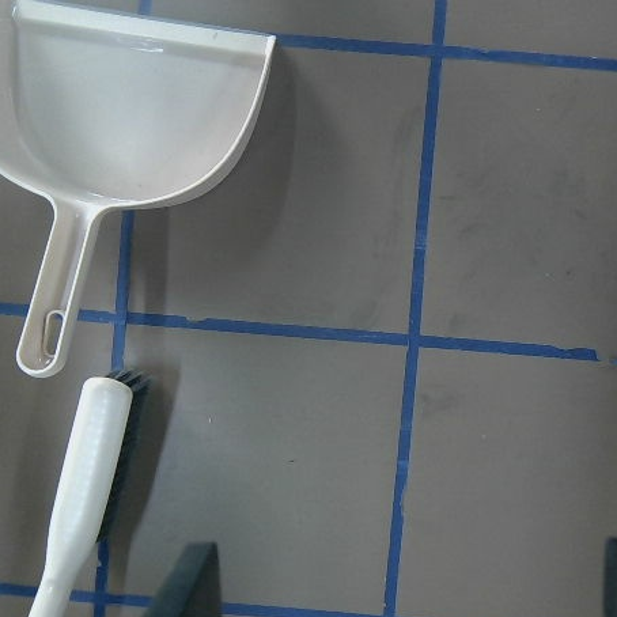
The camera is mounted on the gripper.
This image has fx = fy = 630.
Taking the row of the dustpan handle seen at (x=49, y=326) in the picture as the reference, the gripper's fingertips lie below it.
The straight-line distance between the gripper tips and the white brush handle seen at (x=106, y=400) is 36.8 cm.
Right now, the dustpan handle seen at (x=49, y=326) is 39.1 cm from the gripper tips.
